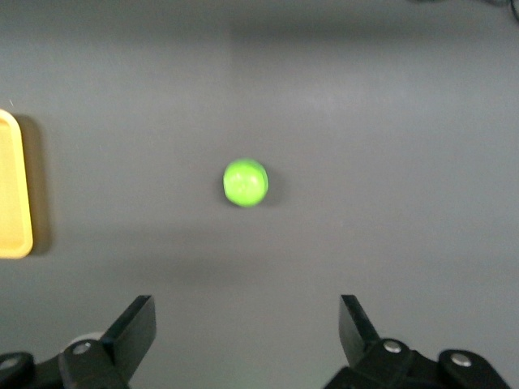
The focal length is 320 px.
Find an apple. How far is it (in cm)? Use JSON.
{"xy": [245, 182], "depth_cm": 49.7}
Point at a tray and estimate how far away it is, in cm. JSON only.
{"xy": [18, 195], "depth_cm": 58.1}
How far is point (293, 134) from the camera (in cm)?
54.2
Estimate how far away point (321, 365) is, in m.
0.62
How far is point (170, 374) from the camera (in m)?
0.63
